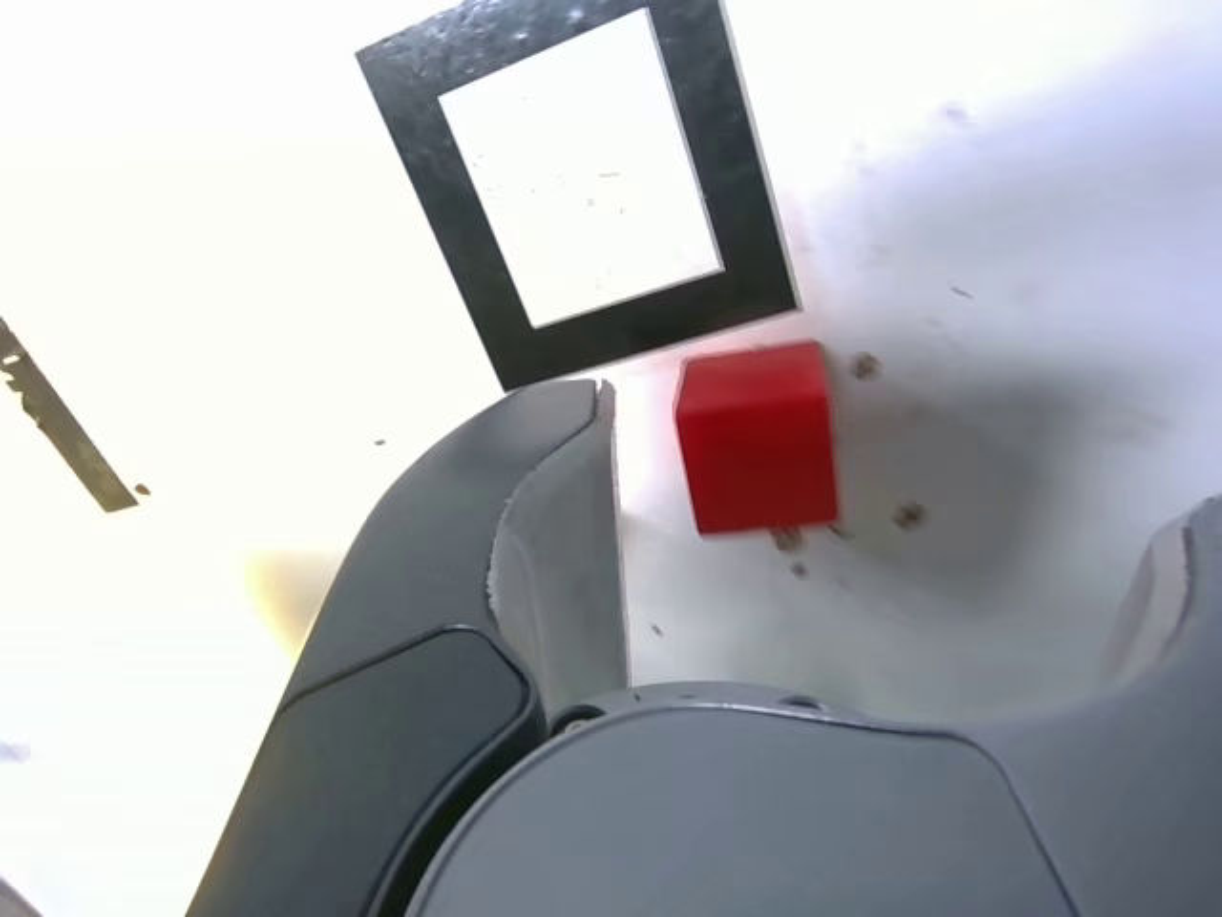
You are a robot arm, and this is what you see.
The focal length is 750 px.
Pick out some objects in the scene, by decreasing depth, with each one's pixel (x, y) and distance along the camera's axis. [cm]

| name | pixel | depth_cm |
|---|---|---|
| black square frame | [407, 71] | 20.4 |
| red cube | [755, 432] | 19.5 |

